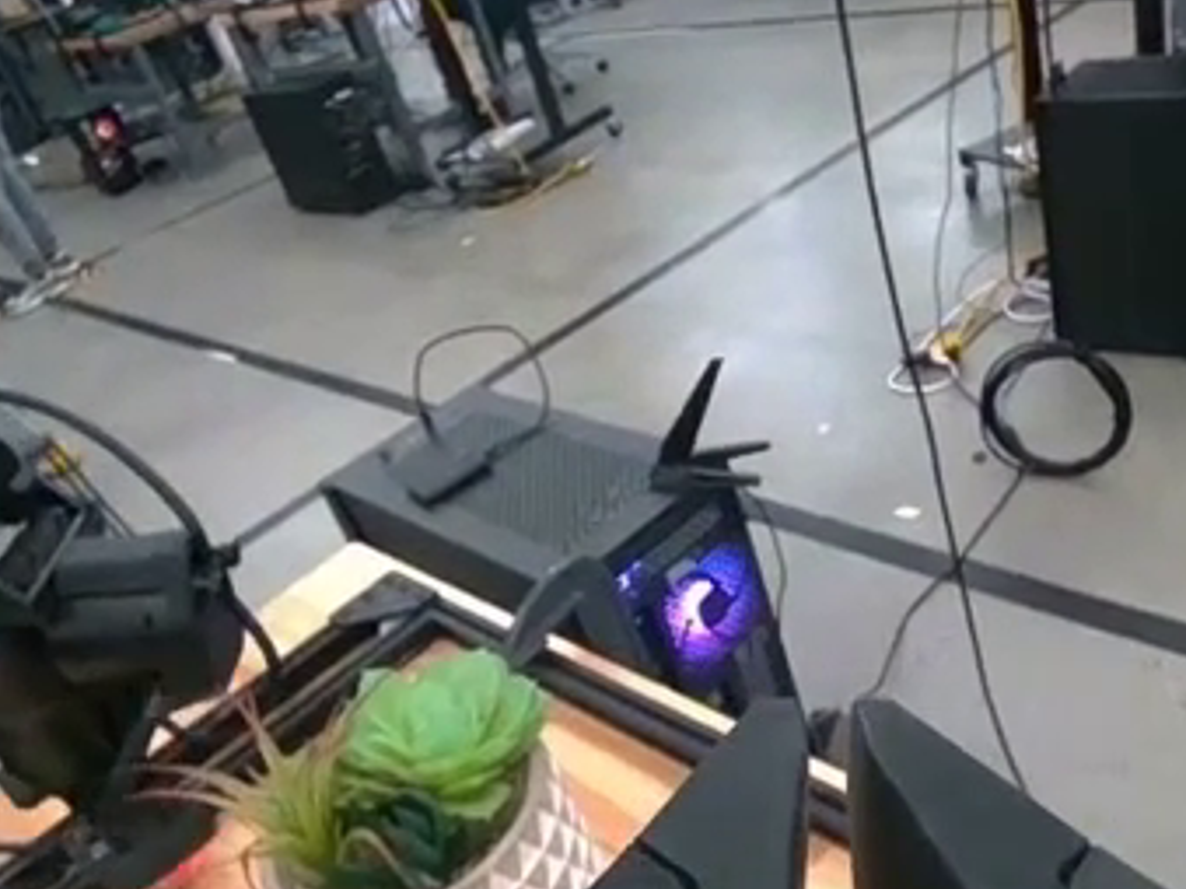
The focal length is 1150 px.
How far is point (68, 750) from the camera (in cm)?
52.4
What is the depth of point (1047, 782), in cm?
165.1
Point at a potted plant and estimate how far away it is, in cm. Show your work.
Pixel: (425, 841)
Edge pixels: (259, 885), (558, 776)
Size in pixels = √((558 − 259)² + (885 − 776)²) = 318 px
Real size ≈ 12.9 cm
Distance = focal length × real size / size in pixels = 1150 × 12.9 / 318 = 46.7 cm
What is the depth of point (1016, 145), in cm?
323.2
